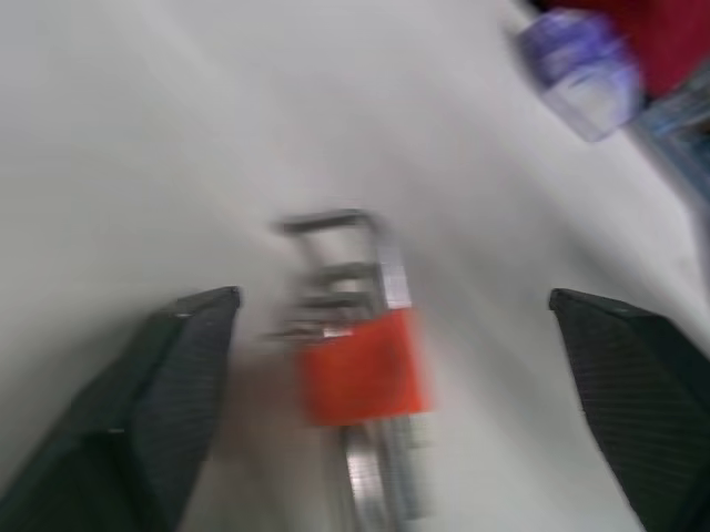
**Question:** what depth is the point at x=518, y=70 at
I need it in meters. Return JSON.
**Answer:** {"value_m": 0.387}

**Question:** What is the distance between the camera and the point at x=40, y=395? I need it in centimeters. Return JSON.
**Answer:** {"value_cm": 7.3}

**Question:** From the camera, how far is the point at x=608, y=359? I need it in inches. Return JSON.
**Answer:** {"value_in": 3.1}

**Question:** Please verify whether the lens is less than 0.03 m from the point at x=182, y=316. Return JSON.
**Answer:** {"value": false}

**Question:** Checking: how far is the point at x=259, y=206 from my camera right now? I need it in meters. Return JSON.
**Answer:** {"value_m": 0.127}

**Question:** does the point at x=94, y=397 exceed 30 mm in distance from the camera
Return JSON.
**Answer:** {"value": true}

